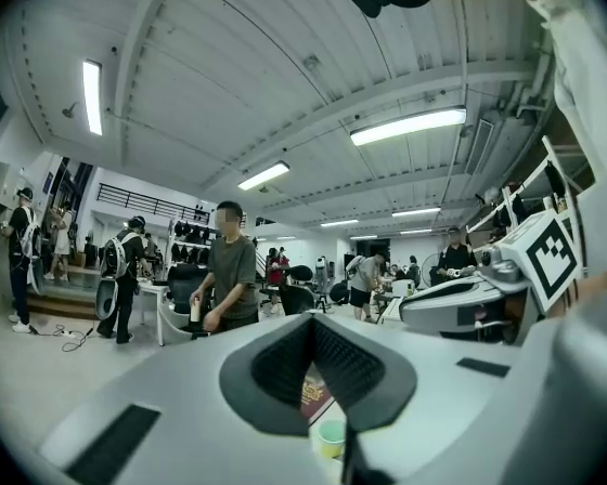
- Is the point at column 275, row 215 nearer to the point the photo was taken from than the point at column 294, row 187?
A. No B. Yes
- A
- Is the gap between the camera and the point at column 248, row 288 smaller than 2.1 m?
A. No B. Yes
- B
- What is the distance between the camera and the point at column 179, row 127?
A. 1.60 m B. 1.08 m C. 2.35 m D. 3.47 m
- A
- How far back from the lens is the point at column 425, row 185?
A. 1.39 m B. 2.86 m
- B
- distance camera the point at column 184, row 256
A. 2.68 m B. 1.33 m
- A
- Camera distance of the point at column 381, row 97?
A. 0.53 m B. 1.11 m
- B
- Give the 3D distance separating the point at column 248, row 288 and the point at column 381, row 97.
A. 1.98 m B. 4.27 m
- A
